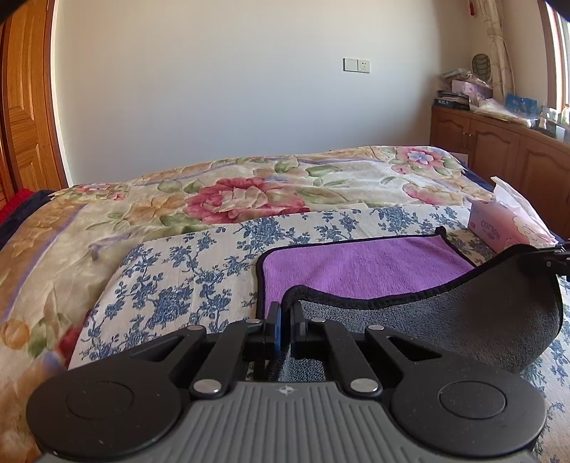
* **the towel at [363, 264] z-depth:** 32.4cm.
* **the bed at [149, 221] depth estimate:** 51.5cm.
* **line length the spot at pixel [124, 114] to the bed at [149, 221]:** 124.6cm.
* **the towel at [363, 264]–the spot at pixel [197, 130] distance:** 142.9cm.
